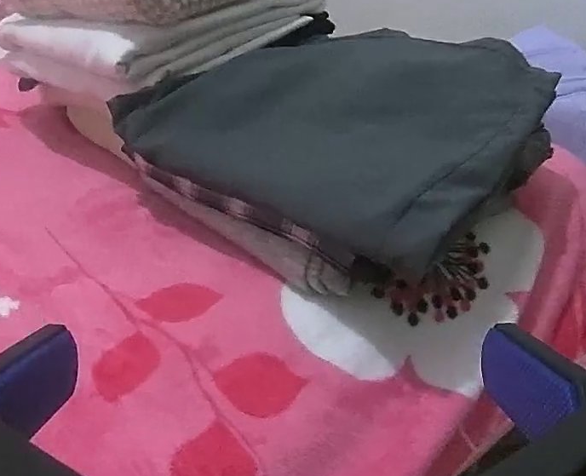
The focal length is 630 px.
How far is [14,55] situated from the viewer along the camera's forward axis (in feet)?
1.978

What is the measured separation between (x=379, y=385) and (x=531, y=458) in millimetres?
302

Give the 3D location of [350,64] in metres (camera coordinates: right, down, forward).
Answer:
(0.046, -0.138, 0.495)

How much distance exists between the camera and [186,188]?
0.440 m

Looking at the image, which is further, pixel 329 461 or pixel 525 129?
pixel 525 129

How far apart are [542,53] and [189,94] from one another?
47.4cm

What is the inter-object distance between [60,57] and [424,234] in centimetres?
36.3

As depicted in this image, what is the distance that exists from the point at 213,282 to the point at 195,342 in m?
0.062

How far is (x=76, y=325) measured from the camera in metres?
0.364

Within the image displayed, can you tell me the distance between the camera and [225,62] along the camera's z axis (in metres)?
0.500

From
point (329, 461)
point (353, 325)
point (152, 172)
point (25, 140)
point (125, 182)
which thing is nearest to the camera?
point (329, 461)

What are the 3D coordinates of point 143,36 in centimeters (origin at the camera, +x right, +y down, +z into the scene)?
(-11.5, -15.3, 46.2)

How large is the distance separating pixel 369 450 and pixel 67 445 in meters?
0.158

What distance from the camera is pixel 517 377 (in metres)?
0.116

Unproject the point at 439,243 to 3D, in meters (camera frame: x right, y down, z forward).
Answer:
(0.079, 0.004, 0.340)

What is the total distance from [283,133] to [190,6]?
137 millimetres

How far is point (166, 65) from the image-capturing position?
482mm

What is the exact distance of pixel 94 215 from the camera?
489mm

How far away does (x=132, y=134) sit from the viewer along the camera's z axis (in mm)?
453

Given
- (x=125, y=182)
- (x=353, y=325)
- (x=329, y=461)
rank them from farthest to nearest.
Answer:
1. (x=125, y=182)
2. (x=353, y=325)
3. (x=329, y=461)

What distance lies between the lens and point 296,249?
38.3 centimetres

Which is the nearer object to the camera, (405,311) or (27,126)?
(405,311)

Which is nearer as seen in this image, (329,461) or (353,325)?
(329,461)
